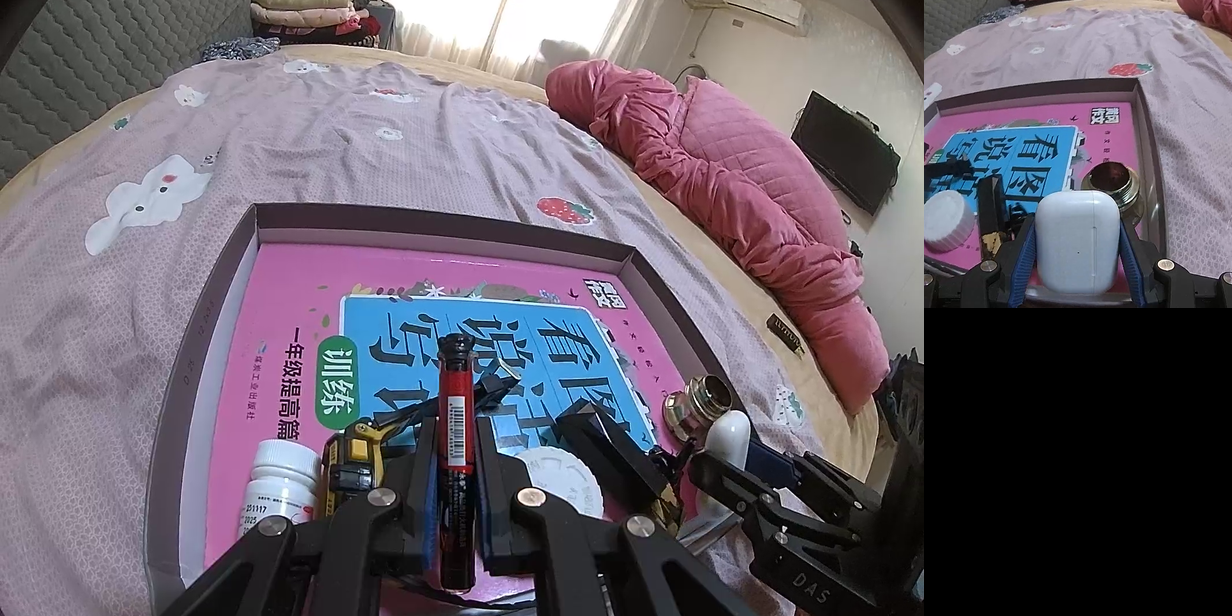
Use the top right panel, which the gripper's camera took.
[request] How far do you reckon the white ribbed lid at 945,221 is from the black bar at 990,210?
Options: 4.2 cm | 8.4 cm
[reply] 4.2 cm
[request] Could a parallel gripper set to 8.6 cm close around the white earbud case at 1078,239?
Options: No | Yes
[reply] Yes
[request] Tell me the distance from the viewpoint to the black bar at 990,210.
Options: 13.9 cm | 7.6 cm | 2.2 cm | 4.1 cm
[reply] 13.9 cm
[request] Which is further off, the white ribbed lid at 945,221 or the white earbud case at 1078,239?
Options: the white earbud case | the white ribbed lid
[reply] the white ribbed lid
